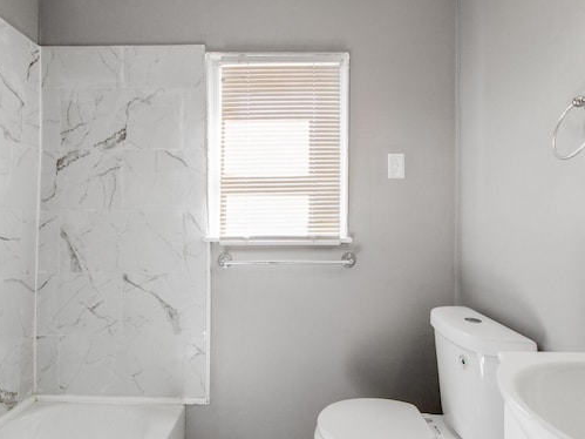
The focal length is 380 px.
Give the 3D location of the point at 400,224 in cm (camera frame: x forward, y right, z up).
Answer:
(179, 50, -3)

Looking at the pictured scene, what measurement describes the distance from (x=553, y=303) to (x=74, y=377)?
197 cm

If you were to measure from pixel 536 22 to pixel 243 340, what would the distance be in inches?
65.5

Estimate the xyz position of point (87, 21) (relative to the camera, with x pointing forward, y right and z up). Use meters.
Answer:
(1.77, -0.97, 0.93)

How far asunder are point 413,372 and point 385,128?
114 centimetres

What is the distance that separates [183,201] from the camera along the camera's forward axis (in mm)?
1749

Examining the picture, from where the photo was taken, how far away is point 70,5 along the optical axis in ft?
5.80

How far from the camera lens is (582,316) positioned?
1115 mm

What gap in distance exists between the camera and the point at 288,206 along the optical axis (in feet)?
5.82

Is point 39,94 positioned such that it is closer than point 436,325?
No

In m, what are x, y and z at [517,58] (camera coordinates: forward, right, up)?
(1.41, 0.80, 0.58)

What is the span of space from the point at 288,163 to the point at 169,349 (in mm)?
1029

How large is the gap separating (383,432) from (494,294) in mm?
690

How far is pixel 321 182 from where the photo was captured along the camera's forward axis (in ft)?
5.84

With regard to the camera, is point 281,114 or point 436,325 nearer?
point 436,325

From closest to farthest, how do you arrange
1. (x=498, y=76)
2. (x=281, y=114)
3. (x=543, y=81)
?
(x=543, y=81)
(x=498, y=76)
(x=281, y=114)

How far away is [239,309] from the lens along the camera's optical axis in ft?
5.78

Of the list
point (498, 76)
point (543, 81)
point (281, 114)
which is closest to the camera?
point (543, 81)

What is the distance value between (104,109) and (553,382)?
1911 mm

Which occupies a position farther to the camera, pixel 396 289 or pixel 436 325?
pixel 396 289

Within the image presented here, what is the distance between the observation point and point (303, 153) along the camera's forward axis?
1.78m

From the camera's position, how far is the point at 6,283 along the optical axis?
153 centimetres

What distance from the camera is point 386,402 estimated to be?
1.52 metres
